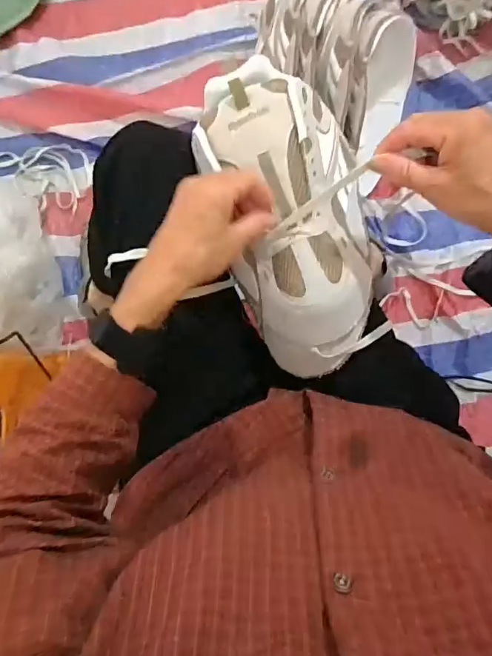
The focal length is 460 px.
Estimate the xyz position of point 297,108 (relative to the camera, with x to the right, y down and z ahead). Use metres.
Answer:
(0.044, -0.188, 0.397)

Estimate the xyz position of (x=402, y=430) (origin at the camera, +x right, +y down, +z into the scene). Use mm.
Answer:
(127, 83, 376)

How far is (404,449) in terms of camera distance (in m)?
0.36

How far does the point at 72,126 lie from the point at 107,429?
0.66m

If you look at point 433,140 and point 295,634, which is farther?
point 433,140

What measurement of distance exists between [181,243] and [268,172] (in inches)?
4.96

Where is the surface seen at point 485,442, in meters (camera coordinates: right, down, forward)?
(0.393, 0.188, 0.760)

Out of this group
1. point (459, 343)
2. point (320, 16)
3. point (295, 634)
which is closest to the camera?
point (295, 634)

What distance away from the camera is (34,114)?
0.82 m

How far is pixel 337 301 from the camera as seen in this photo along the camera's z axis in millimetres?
393

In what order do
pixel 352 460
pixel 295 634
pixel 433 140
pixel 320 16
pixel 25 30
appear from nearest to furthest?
pixel 295 634, pixel 433 140, pixel 352 460, pixel 320 16, pixel 25 30

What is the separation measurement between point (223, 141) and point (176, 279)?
5.98 inches

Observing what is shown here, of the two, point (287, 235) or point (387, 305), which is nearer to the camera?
point (287, 235)

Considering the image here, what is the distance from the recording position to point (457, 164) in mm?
309

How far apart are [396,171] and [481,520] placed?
241 millimetres

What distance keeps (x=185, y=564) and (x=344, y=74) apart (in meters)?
0.69

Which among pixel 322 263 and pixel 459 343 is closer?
pixel 322 263

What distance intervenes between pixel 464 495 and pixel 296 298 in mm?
191

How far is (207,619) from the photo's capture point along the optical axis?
237 mm

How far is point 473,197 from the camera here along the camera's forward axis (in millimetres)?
312

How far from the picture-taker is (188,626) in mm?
232

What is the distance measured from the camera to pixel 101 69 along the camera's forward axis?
2.825ft

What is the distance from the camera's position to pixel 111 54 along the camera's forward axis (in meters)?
0.85
